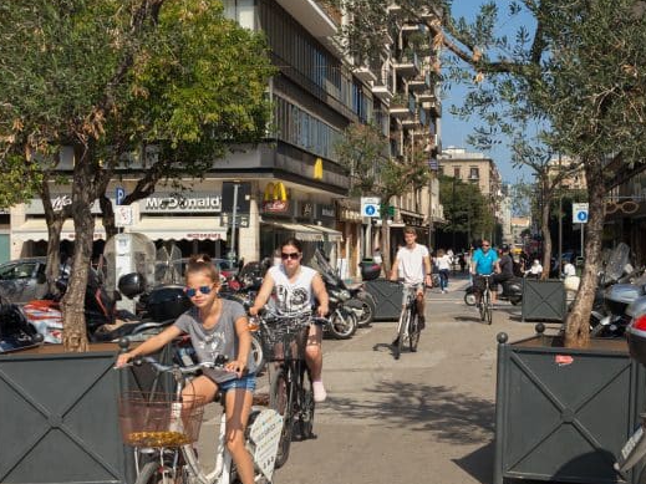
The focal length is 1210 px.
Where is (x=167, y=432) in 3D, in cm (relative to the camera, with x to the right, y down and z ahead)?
(-76, 92, 594)

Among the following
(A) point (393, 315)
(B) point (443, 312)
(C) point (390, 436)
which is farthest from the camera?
(B) point (443, 312)

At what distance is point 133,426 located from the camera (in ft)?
19.1

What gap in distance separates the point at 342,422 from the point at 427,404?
1.47 m

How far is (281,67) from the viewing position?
39.3m

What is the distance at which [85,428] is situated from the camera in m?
8.28

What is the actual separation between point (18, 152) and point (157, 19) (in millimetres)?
3423

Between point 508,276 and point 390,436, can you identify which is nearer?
point 390,436

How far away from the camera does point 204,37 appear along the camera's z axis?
27.4 meters

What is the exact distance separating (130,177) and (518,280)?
14.5m

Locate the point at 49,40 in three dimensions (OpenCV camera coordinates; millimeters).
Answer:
(-2437, -1794, 10748)

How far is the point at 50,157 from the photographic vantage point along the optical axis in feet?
42.4

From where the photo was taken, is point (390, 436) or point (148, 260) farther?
point (148, 260)

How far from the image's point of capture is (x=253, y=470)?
7102mm

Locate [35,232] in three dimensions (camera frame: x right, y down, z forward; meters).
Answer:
(-9.60, -0.34, 40.58)

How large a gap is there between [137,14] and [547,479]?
5.66 meters

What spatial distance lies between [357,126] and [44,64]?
139 ft

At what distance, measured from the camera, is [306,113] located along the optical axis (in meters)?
45.3

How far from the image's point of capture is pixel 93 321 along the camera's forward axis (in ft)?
52.4

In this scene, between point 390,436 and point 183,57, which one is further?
point 183,57

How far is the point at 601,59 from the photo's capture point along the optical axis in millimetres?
9669

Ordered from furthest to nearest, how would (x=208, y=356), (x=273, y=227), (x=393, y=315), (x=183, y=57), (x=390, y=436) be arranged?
(x=273, y=227)
(x=393, y=315)
(x=183, y=57)
(x=390, y=436)
(x=208, y=356)

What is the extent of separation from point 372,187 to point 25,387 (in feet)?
152
